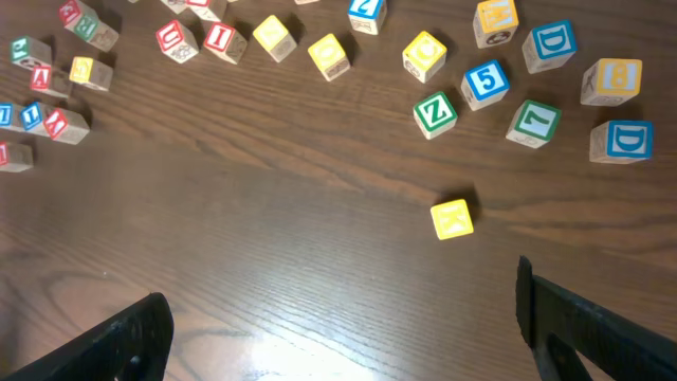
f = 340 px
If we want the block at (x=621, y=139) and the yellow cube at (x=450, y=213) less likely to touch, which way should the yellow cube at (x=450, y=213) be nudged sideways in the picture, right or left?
left
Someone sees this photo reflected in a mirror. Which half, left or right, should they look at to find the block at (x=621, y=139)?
left
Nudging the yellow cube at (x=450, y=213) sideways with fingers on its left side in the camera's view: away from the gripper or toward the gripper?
away from the gripper
